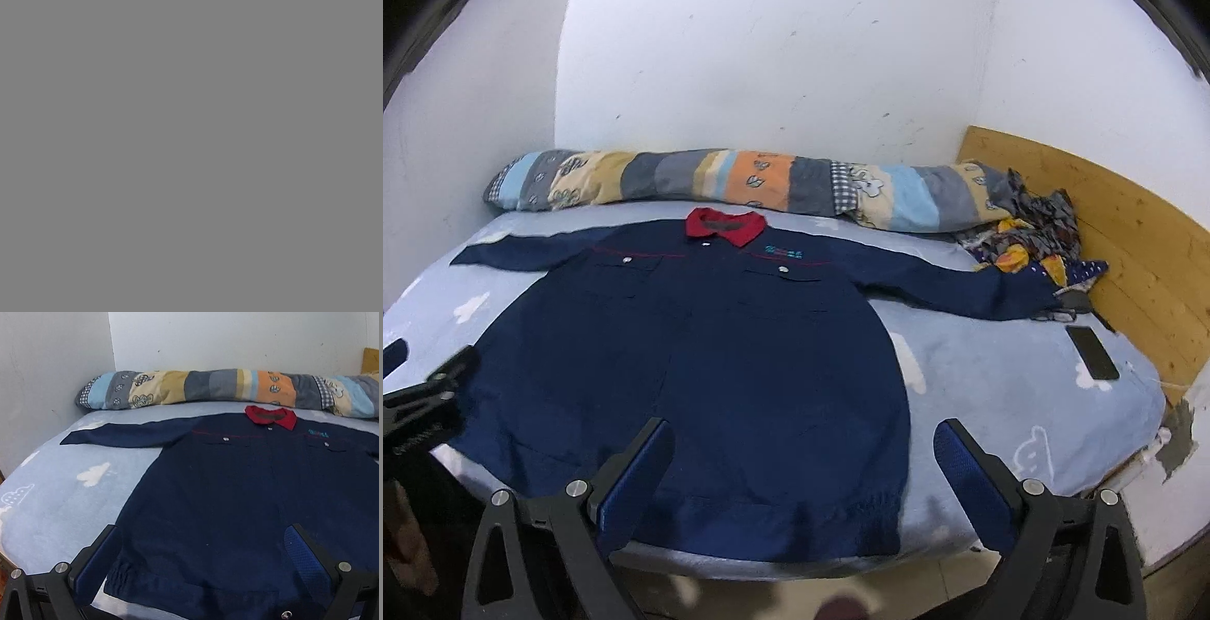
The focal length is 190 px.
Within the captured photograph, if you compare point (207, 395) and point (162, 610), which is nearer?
point (162, 610)

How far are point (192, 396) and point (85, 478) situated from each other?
0.566 m

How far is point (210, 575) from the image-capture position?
0.199 m

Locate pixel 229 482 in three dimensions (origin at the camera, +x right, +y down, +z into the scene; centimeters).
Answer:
(7.1, 3.0, 33.5)

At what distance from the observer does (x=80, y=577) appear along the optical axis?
0.201 ft

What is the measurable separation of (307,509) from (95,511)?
1.204 ft

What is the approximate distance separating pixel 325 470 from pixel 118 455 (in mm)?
498

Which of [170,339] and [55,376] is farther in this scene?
[170,339]

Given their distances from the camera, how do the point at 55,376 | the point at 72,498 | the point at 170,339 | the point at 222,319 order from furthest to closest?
the point at 170,339, the point at 222,319, the point at 55,376, the point at 72,498

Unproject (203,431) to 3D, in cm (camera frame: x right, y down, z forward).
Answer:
(3.7, -9.4, 52.1)

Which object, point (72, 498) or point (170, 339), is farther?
point (170, 339)

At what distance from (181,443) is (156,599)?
0.356 m

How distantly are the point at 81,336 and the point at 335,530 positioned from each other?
1363 millimetres

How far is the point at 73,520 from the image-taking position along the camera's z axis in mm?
299

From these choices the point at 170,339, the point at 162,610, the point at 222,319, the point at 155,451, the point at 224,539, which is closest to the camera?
the point at 162,610

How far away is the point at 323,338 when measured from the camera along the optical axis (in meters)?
0.873

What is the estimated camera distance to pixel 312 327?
0.852 metres

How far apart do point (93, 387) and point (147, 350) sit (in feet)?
1.776

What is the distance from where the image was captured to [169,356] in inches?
45.98

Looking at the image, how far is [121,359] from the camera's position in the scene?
122.2 centimetres

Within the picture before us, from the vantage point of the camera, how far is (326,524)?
0.229m

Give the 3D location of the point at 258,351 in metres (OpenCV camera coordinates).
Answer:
(0.439, -0.763, 1.052)

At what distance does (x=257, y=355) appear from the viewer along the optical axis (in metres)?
1.067
